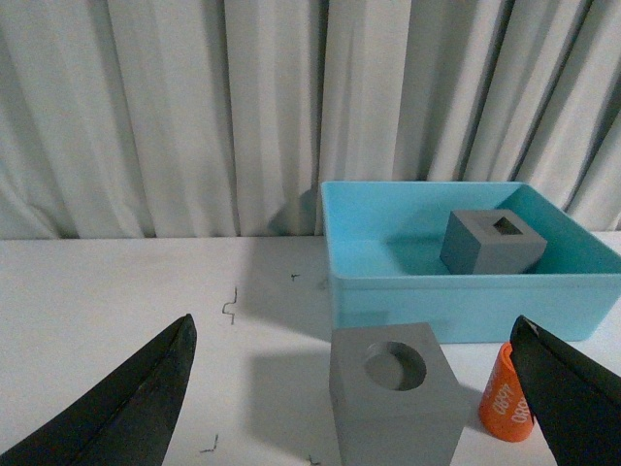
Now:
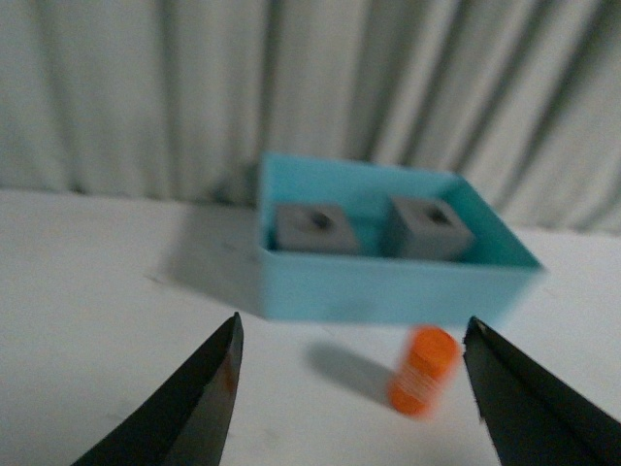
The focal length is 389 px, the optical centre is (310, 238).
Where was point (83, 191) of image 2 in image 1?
[155, 235]
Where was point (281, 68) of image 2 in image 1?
[332, 98]
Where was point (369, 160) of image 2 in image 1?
[425, 180]
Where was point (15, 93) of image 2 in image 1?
[95, 152]
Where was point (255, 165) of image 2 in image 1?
[312, 194]
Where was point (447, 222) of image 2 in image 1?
[516, 231]
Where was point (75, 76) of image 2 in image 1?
[145, 129]
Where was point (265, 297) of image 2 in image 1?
[338, 322]
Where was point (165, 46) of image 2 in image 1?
[223, 92]
